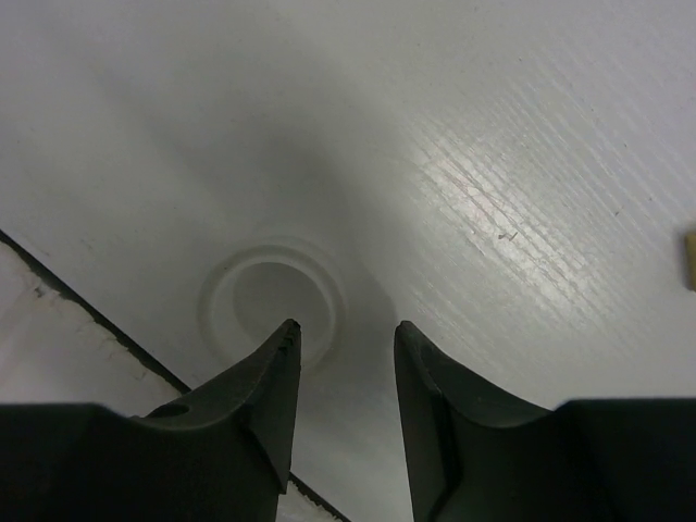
Q: How far away does the spot at pixel (464, 507) sit from the point where this was shot, in millimetres? Tell me briefly.
A: From the lens, the spot at pixel (464, 507) is about 65 millimeters away.
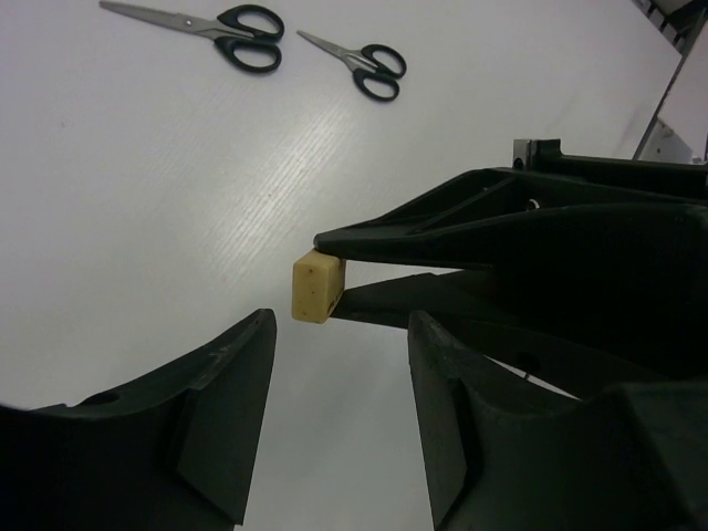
Q: How far away does the spot at pixel (530, 347) sit from the point where this was shot, in millimetres? Tell me briefly.
A: From the lens, the spot at pixel (530, 347) is about 138 millimeters away.
